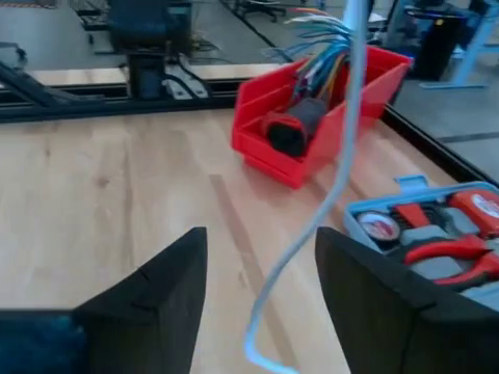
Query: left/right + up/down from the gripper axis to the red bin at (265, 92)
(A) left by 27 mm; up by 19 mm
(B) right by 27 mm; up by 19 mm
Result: (B)
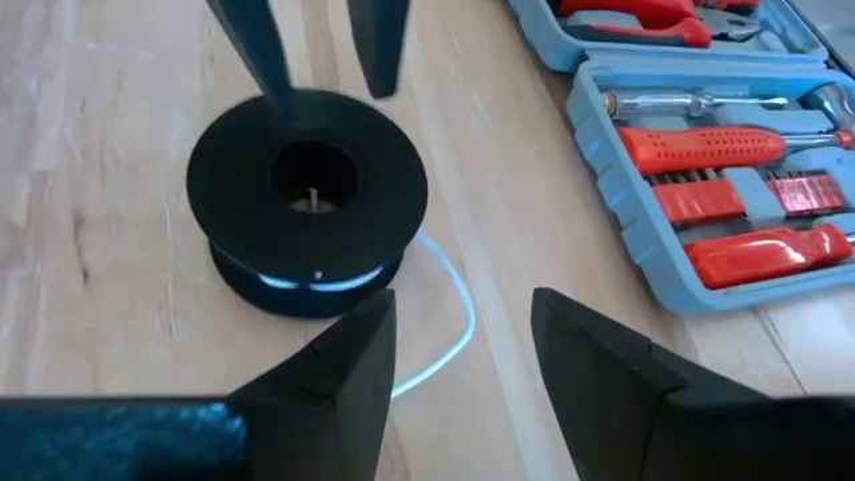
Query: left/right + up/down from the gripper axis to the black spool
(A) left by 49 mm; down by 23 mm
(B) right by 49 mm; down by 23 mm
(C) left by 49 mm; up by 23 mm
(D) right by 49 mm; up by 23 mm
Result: (C)
